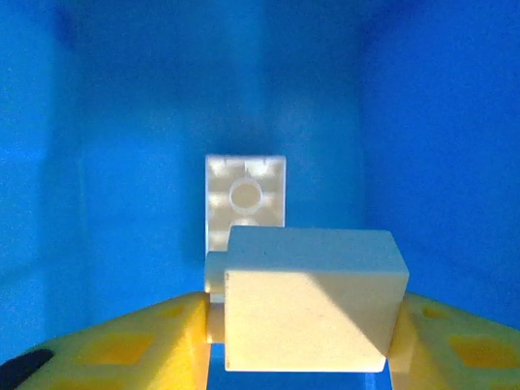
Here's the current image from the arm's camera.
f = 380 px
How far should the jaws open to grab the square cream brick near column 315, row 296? Around 3.8 centimetres across.
